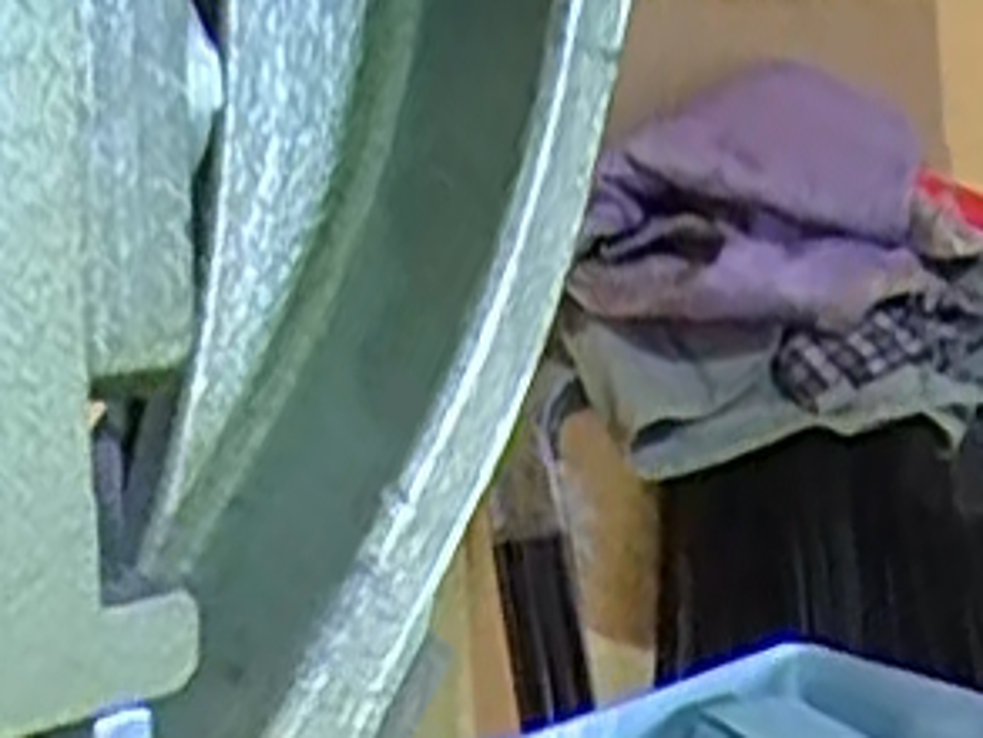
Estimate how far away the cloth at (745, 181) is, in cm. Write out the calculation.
Edges: (566, 283), (926, 283)
True span ≈ 28.7 cm
Span in the image = 926 - 566 = 360 px
Focal length ≈ 1890 px
Depth = focal length · true span / span in the image = 1890 · 28.7 / 360 = 150.7 cm
